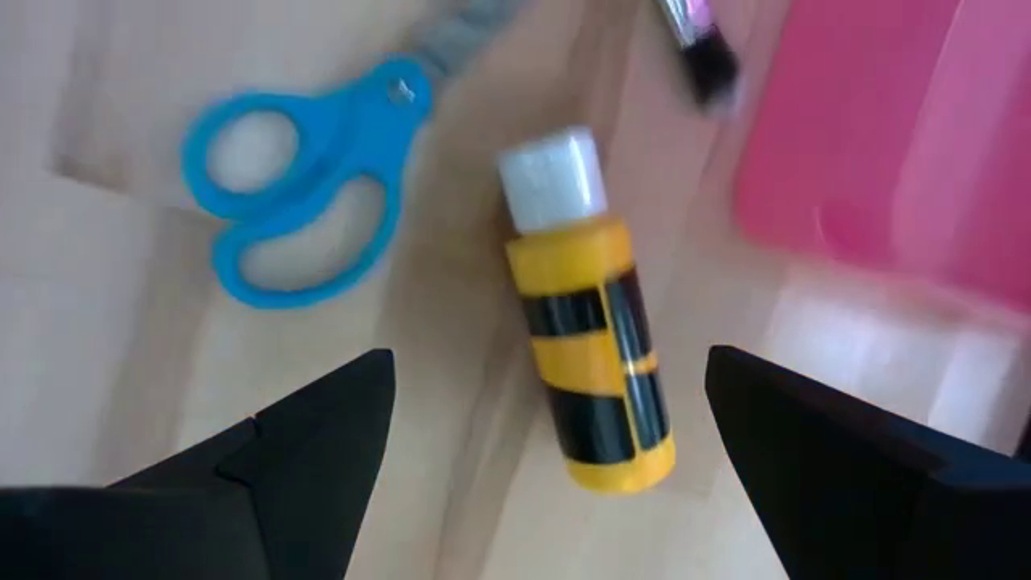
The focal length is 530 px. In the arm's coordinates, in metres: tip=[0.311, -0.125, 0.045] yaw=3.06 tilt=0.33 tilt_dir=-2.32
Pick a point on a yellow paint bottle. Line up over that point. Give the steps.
Yellow paint bottle: at (588, 363)
Going straight down, the gripper lands at: (504, 323)
Gap right in the picture: about 0.017 m
Gap up in the picture: about -0.006 m
Picture right, in the arm's axes = (cos(yaw), sin(yaw)) = (cos(3.06), sin(3.06)) = (-0.997, 0.082)
Picture up, in the arm's axes = (-sin(yaw), cos(yaw)) = (-0.082, -0.997)
Move = gap right * picture right + gap up * picture up = 0.017 * (-0.997, 0.082) + (-0.006) * (-0.082, -0.997) = (-0.016, 0.007) m
Goal = tip + move = (0.311, -0.125) + (-0.016, 0.007) = (0.295, -0.118) m
Length of the move = sqrt((-0.016)^2 + 0.007^2) = 0.017 m
Lined up already (within 0.02 m)? 0.017 < 0.02, so yes
